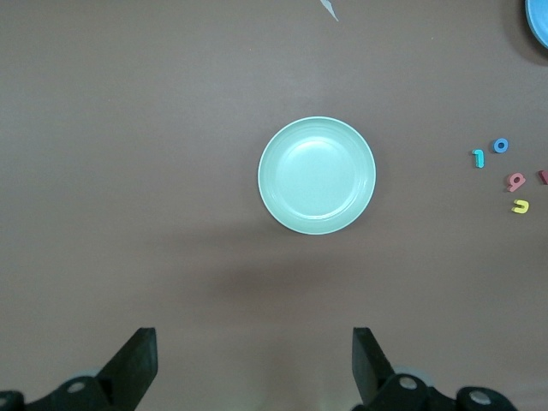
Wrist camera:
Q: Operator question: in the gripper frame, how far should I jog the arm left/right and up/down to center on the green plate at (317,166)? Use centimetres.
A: 7.9 right, 9.9 up
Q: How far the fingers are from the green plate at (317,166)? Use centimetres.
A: 43.6
